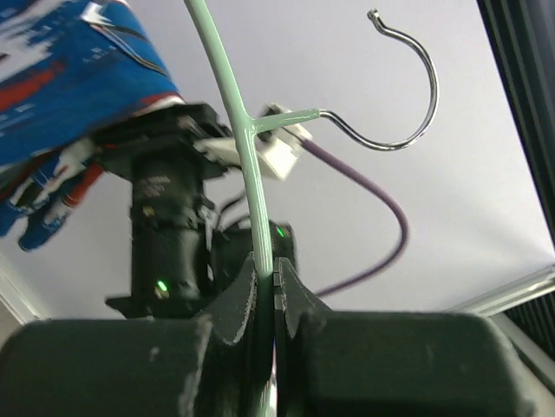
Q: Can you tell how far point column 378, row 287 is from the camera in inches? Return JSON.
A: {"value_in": 26.7}
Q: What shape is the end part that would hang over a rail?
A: A curved, open hook
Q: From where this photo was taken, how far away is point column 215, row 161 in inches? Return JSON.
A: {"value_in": 10.7}
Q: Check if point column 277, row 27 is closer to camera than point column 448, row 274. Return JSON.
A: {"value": true}
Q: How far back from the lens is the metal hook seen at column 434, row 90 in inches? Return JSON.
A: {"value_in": 22.4}
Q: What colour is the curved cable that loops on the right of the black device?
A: The cable is purple.
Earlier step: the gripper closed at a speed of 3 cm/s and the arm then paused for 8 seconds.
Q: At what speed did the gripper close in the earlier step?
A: 3 cm/s
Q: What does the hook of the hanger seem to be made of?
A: Shiny metal
